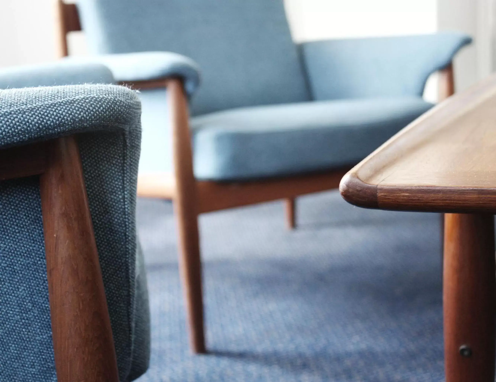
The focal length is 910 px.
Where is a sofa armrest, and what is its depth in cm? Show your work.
Location: (377, 65)
Edges: (307, 74), (471, 41)
Span in pixels = √((471 - 307)² + (74 - 41)²) = 167 px
True span ≈ 40.0 cm
Depth = focal length × true span / span in pixels = 910 × 40.0 / 167 = 218.0 cm
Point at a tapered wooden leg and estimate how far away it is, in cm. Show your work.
Location: (187, 216)
Edges: (177, 81), (199, 351)
Span in pixels = √((199 - 177)² + (351 - 81)²) = 271 px
True span ≈ 51.7 cm
Depth = focal length × true span / span in pixels = 910 × 51.7 / 271 = 173.6 cm
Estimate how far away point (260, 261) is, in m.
2.31
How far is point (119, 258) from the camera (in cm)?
121.1
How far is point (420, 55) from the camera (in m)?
2.06
